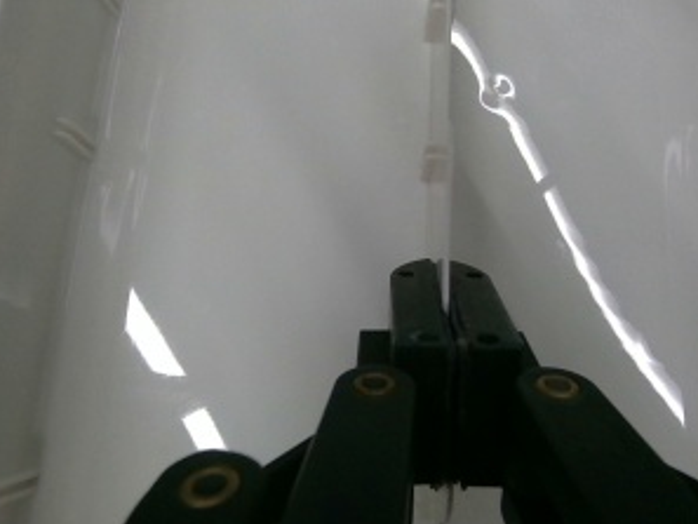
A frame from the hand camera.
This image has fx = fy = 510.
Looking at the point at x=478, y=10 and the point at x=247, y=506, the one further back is the point at x=478, y=10.
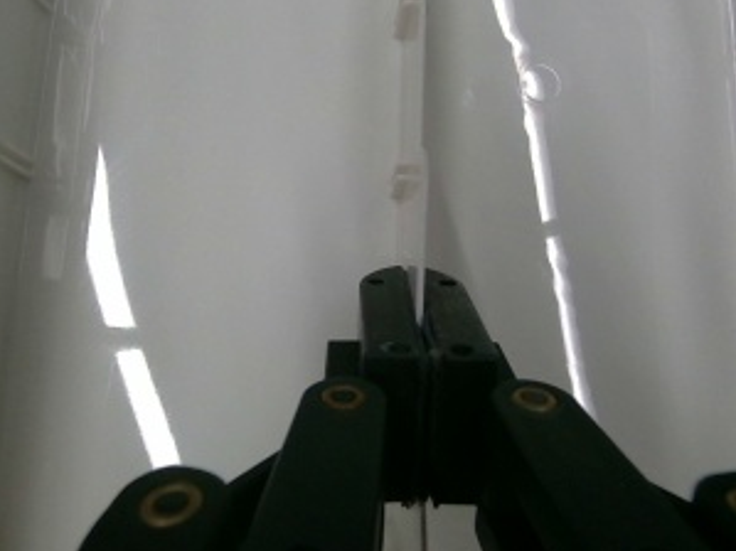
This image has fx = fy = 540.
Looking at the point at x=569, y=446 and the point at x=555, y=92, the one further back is the point at x=555, y=92.
